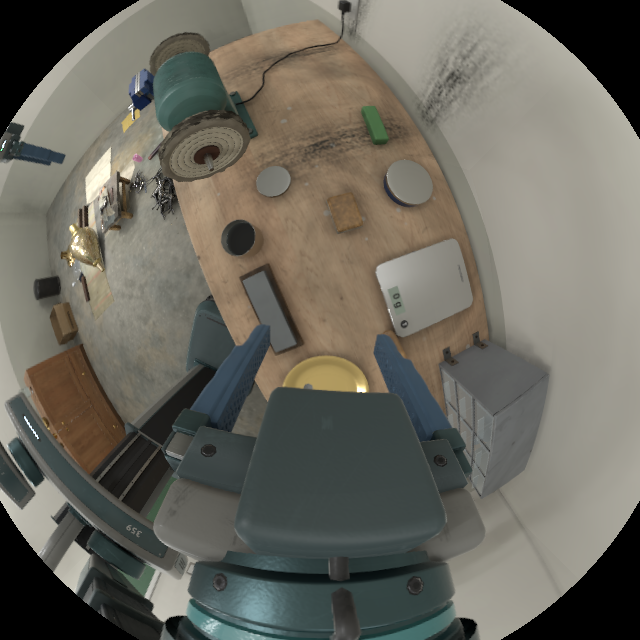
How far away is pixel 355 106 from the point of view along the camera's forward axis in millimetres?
355

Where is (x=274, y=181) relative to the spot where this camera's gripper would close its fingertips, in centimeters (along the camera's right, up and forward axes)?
(-9.9, 30.8, 23.1)

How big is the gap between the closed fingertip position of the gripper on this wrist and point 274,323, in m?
0.293

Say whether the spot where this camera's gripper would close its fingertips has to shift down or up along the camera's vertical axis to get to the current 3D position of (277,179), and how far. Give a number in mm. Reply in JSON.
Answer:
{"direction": "up", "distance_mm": 312}

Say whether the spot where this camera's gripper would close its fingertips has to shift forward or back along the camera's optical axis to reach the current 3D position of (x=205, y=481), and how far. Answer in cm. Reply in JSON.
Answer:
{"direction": "back", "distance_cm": 12.8}

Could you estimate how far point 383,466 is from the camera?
3.0cm

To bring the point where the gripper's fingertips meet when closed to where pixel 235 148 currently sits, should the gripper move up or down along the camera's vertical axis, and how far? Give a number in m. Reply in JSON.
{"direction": "up", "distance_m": 0.298}

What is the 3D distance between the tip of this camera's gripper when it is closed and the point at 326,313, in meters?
0.307

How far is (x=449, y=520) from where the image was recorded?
31 millimetres

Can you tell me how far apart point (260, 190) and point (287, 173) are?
68 millimetres

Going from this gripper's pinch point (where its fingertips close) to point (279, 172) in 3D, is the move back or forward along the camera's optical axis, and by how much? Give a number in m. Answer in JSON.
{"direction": "forward", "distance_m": 0.226}

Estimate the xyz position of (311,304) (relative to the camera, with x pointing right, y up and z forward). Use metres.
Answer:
(-0.018, 0.033, 0.469)

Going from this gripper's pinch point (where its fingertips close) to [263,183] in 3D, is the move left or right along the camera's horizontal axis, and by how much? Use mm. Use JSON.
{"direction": "left", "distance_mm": 123}

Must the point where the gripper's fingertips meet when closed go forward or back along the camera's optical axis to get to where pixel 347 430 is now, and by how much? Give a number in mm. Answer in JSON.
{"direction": "back", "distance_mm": 130}

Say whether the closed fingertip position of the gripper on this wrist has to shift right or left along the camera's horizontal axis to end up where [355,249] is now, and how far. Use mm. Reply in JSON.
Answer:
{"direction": "right", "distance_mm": 72}

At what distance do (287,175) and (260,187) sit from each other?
2.47 inches

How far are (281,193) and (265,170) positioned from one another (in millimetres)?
70

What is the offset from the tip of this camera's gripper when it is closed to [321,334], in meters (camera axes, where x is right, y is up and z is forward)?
(0.001, -0.017, 0.316)

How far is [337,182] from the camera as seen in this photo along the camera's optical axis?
0.408 metres

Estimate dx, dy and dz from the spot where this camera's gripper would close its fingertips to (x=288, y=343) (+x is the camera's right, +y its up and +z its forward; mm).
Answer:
(-68, -34, 287)
